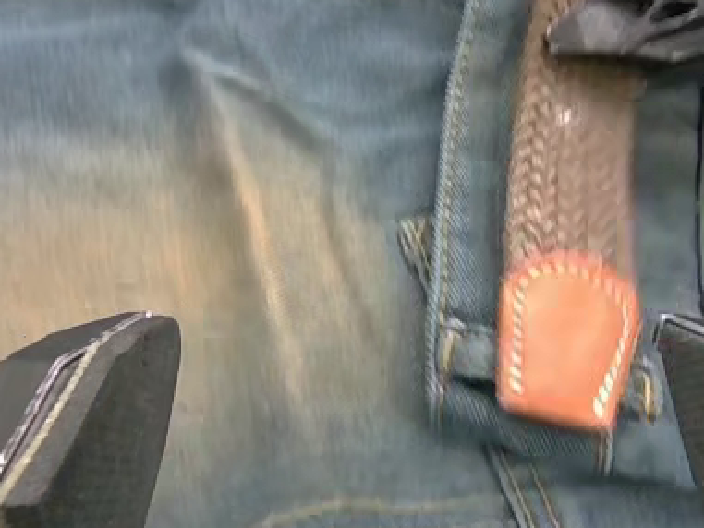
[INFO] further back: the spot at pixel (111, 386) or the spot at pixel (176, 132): the spot at pixel (176, 132)
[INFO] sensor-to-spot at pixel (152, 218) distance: 17.5 centimetres
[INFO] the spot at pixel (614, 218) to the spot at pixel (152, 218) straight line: 11.1 centimetres
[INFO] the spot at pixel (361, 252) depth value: 17.7 centimetres
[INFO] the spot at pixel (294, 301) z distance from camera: 16.7 centimetres
